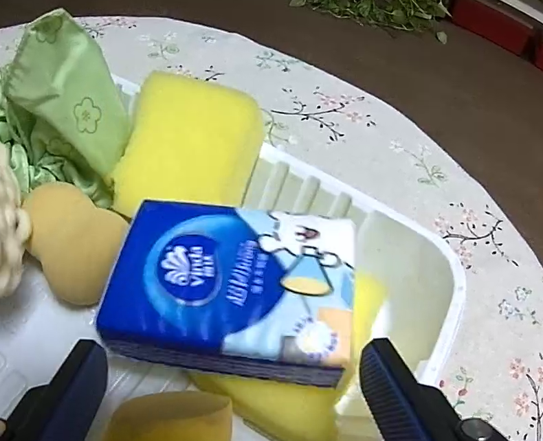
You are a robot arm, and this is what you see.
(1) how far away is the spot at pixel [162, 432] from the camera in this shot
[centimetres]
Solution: 10.1
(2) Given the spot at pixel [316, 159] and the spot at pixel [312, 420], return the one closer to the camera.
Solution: spot at pixel [312, 420]
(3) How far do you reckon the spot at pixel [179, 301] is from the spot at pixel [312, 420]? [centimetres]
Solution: 5.8
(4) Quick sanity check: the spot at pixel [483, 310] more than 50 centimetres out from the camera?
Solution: no
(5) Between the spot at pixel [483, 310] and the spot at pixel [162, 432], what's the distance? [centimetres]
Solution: 15.6
